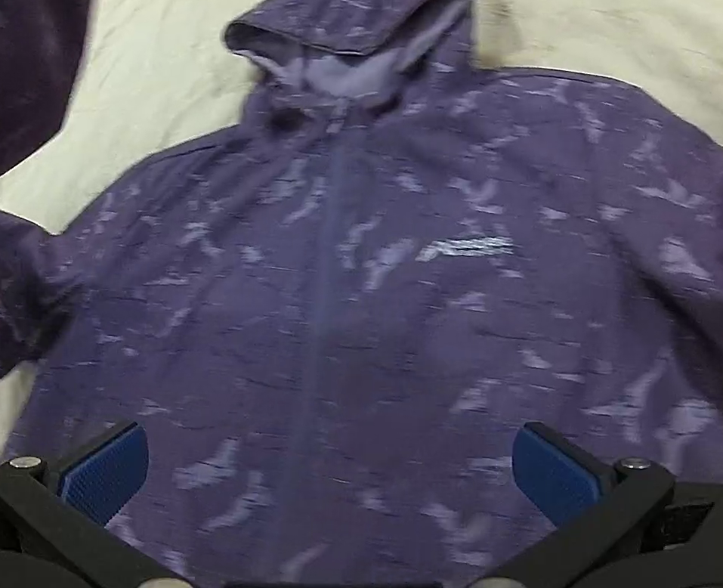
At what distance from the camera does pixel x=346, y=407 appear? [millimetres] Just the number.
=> 272
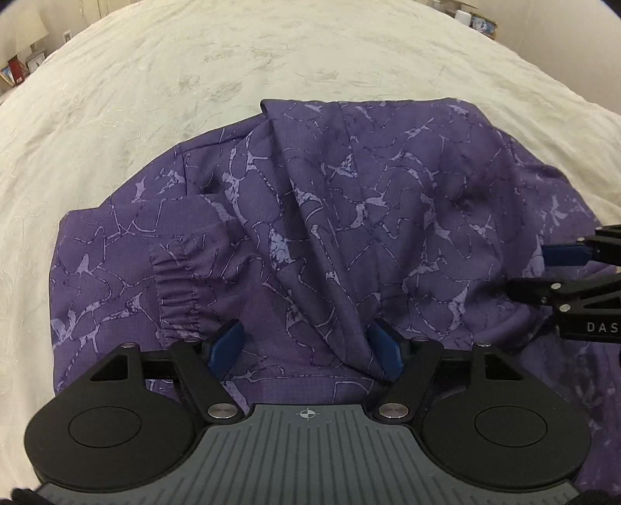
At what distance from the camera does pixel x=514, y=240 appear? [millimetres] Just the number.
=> 194
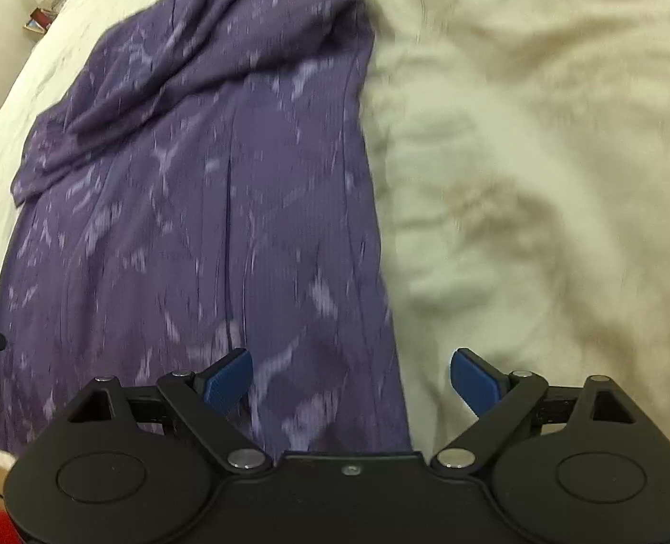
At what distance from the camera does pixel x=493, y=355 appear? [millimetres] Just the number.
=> 134
